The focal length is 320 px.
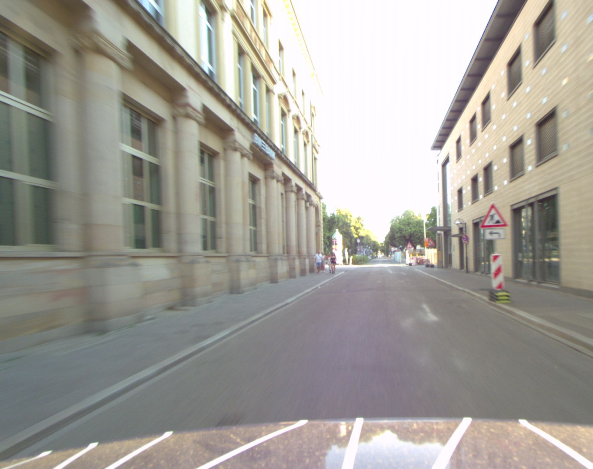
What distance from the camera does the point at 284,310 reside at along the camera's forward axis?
33.8ft

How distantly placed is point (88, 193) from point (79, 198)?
1.03 feet

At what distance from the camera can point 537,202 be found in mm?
10174

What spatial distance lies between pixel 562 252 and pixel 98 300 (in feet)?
40.1

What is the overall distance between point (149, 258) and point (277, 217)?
9.06 meters

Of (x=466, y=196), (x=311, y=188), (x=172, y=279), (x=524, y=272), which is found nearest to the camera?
(x=172, y=279)

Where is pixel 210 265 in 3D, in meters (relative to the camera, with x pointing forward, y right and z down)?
(11.94, -2.84, 1.12)

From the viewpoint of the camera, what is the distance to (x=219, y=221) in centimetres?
1290

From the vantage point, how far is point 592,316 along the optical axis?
19.4 ft

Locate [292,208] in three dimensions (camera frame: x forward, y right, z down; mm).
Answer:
(20989, -75, -1627)

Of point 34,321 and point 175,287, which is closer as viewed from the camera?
point 34,321

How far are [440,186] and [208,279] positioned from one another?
24817mm

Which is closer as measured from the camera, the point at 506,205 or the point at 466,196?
the point at 506,205

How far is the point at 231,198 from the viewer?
520 inches

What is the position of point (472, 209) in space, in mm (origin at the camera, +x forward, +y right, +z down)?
(18221, 10954, -1584)

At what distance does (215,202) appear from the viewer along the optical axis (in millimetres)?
13013

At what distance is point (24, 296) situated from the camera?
6.19 meters

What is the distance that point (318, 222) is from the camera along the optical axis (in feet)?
101

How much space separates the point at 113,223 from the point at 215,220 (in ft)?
18.0

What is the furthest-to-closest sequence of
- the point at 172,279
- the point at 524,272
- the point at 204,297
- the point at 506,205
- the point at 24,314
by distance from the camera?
the point at 506,205, the point at 524,272, the point at 204,297, the point at 172,279, the point at 24,314

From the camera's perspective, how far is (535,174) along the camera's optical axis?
33.9 feet

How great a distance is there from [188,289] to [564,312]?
1015 cm

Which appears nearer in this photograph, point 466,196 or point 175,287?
point 175,287
